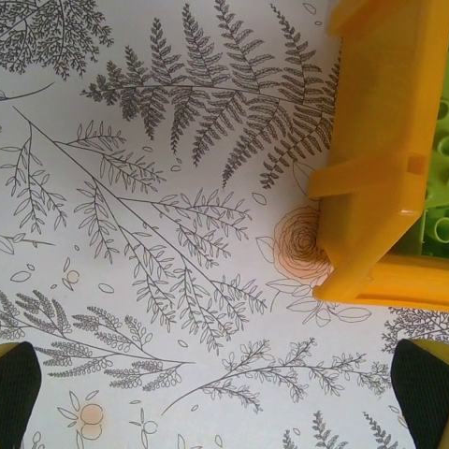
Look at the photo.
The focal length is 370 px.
How far must the fingertips go to be at the orange bin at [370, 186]?
roughly 3.6 in
